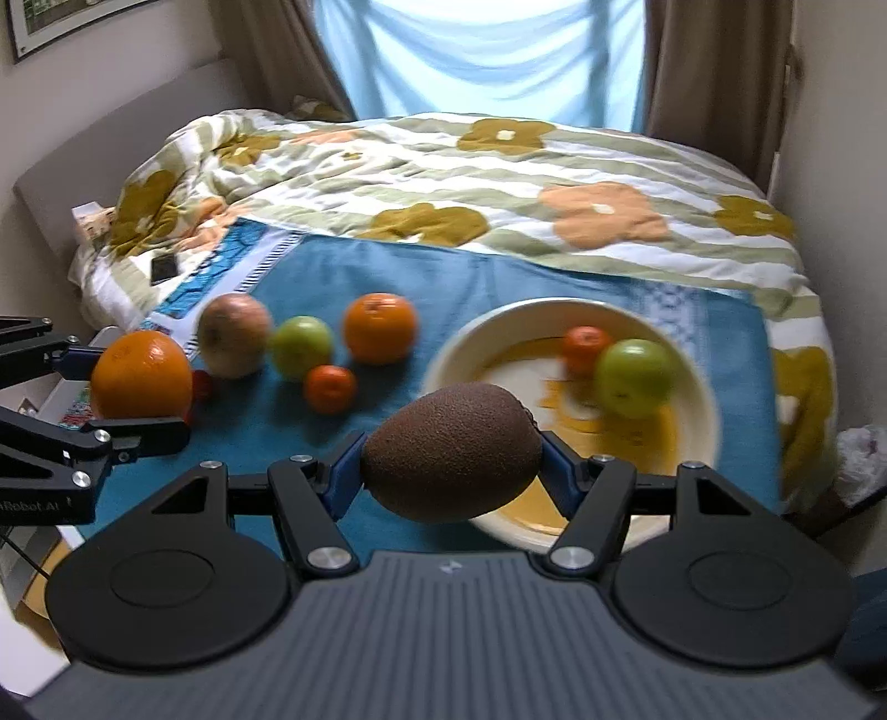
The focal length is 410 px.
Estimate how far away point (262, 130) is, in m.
1.303
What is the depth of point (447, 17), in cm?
121.6
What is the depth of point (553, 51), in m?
1.212
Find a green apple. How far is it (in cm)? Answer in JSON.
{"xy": [635, 377], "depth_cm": 24.8}
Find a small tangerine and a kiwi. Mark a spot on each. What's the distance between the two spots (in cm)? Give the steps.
Small tangerine: at (585, 344), depth ≈ 28.9 cm
Kiwi: at (452, 452), depth ≈ 11.7 cm
Difference in the image plane ≈ 10.3 cm
Depth difference = 28.9 - 11.7 = 17.2 cm
Total distance = √(difference in the image plane² + depth difference²) = √(10.3² + 17.2²) = 20.0 cm
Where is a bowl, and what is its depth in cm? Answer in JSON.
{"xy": [690, 406], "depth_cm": 25.8}
